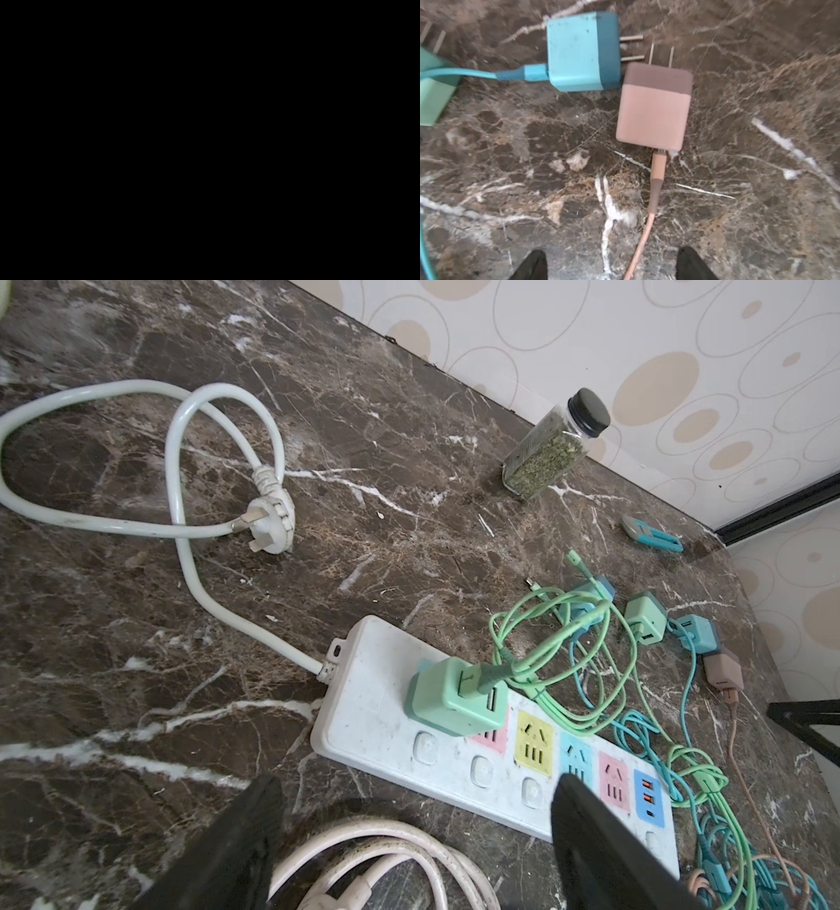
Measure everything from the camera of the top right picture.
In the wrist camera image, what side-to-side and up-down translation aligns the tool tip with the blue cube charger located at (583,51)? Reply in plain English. For the TCP to aim directly at the blue cube charger located at (583,51), the required in-plane correction is 0.6in to the left and 2.6in up.
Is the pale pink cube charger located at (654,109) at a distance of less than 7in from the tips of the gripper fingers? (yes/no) yes
